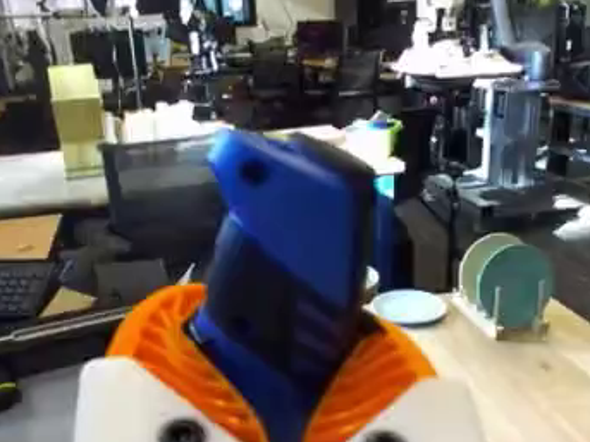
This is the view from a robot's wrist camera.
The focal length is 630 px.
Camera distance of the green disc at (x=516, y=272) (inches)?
about 34.0 in
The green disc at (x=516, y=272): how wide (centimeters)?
about 10.9 cm
